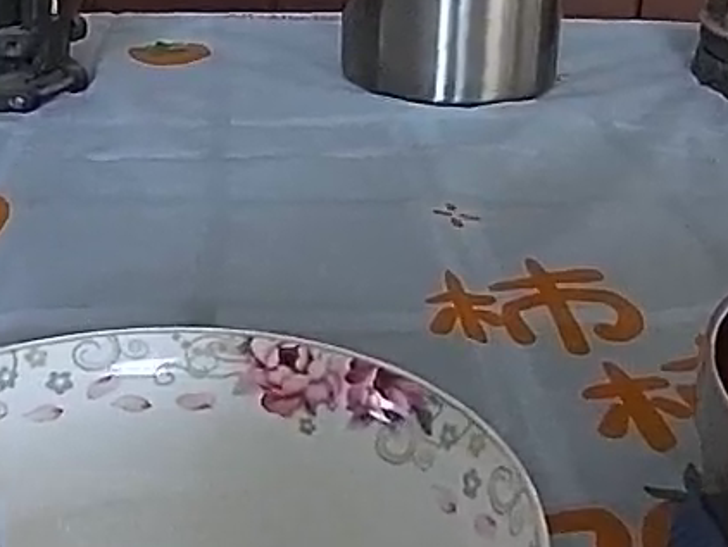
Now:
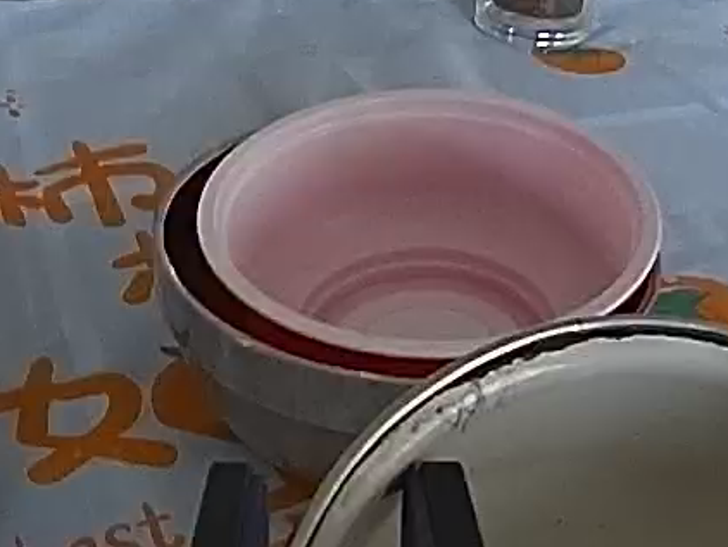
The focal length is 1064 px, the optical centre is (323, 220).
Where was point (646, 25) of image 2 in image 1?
out of view
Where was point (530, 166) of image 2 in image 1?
out of view
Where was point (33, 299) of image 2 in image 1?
[504, 420]
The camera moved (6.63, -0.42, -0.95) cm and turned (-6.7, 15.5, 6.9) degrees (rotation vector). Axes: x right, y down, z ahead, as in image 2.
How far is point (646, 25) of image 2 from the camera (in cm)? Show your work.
Match in image 1: out of view, so can't triangulate
Depth by eye ≈ 59.1 cm
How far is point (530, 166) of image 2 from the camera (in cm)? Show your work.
Match in image 1: out of view, so can't triangulate
Depth by eye ≈ 30.0 cm
